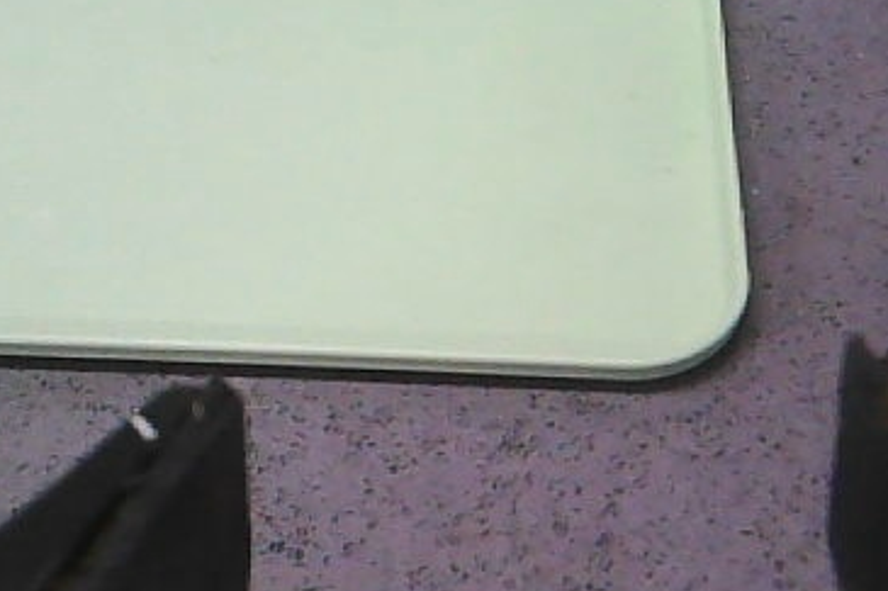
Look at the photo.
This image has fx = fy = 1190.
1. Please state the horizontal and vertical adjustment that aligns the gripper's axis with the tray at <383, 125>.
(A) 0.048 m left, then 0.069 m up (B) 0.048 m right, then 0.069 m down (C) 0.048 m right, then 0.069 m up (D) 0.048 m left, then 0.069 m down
(D)
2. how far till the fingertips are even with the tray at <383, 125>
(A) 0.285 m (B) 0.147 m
(A)
